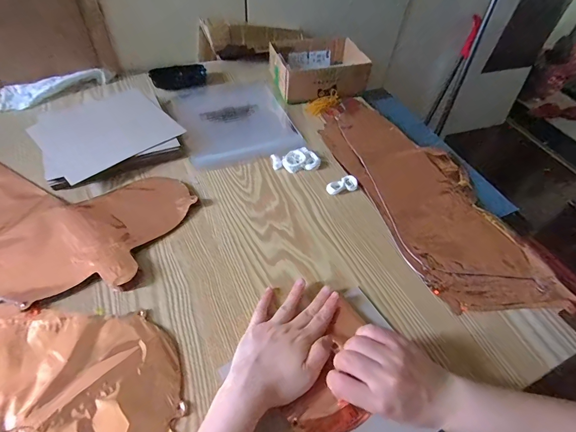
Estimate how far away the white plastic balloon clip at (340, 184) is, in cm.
51.9
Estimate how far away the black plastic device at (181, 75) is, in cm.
68.5
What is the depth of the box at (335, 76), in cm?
68.2
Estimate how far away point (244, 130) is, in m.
0.61
